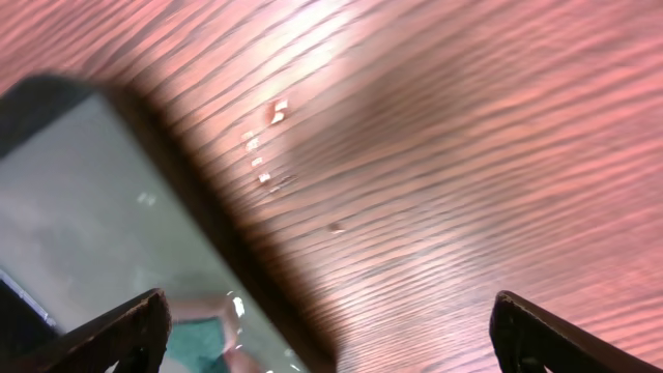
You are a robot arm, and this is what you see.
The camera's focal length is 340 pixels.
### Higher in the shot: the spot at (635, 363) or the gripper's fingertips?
the gripper's fingertips

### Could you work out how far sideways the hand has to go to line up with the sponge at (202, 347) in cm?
left 8.1 cm

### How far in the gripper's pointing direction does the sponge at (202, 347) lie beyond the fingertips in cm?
7.9 cm

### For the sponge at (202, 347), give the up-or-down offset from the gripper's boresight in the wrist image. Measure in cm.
down 11.2 cm

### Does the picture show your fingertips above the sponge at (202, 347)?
yes

